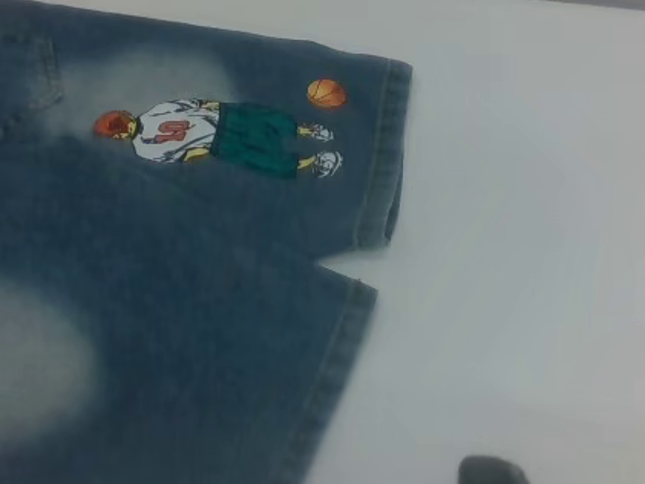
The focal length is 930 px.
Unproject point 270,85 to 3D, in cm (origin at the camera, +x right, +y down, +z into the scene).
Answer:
(-3.6, -10.9, 64.7)

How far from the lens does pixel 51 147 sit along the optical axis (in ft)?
1.932

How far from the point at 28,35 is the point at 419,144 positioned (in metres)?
0.288

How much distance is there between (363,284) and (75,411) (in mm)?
172

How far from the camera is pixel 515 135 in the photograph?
61.7 cm

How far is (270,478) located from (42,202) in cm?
22.2

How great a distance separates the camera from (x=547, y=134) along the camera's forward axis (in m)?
0.618

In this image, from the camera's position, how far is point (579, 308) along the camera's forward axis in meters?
0.525

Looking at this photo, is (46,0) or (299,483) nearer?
(299,483)

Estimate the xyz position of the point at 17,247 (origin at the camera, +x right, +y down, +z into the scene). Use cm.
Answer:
(-17.5, 0.3, 53.5)

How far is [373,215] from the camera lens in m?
0.569

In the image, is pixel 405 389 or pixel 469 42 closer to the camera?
pixel 405 389

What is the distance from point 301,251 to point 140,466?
16.1cm

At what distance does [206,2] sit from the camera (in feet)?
2.357

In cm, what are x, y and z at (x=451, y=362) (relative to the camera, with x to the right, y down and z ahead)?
(6.9, 6.5, 50.1)

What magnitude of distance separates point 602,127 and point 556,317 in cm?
16.4

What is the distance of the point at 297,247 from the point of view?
1.811 feet

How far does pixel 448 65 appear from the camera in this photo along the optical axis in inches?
26.20

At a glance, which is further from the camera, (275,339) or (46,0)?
(46,0)

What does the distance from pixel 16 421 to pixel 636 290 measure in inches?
13.58

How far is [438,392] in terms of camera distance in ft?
1.604
